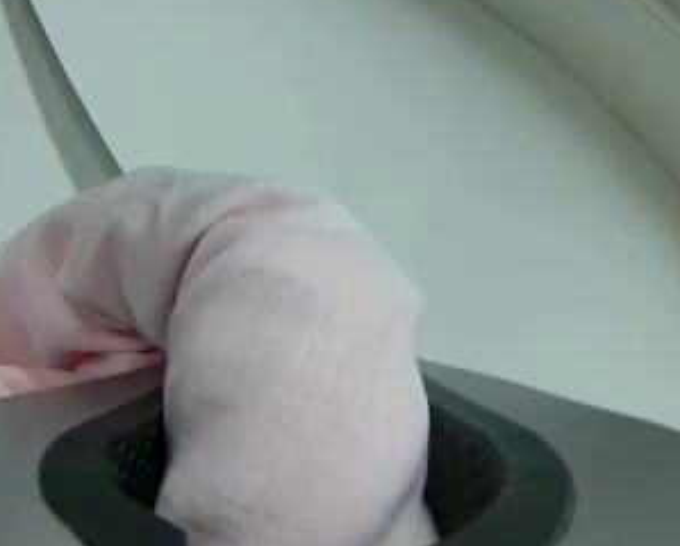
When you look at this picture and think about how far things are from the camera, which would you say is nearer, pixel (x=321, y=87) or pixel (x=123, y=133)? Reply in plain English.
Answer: Weighing pixel (x=321, y=87) against pixel (x=123, y=133) for camera distance, the nearer is pixel (x=123, y=133).
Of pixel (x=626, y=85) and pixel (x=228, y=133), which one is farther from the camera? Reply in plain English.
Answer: Measured from the camera, the farther of pixel (x=228, y=133) and pixel (x=626, y=85) is pixel (x=626, y=85).
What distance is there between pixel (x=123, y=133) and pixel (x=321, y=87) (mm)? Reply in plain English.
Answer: Measured point to point, pixel (x=123, y=133) and pixel (x=321, y=87) are 539 mm apart.
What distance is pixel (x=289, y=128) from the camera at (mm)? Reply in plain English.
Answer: Pixel (x=289, y=128) appears at a camera distance of 793 mm.
